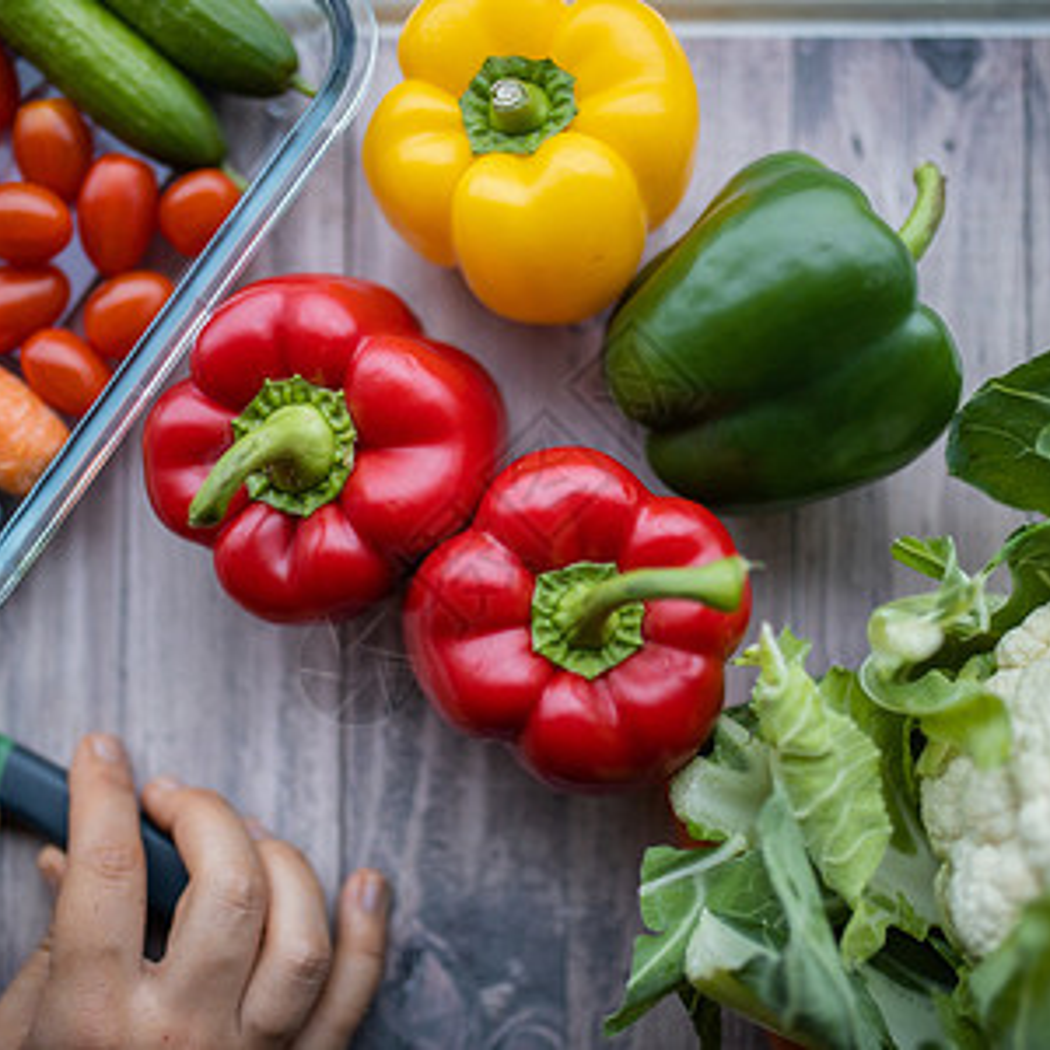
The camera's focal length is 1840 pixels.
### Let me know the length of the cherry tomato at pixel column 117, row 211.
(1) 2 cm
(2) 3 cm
2

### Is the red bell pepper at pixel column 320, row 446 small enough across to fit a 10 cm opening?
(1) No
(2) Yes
2

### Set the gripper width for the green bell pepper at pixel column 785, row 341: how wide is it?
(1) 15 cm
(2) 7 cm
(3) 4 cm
2

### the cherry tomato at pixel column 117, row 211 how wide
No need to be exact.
2 cm

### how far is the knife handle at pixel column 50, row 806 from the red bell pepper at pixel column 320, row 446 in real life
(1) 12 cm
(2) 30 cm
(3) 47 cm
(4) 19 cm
1

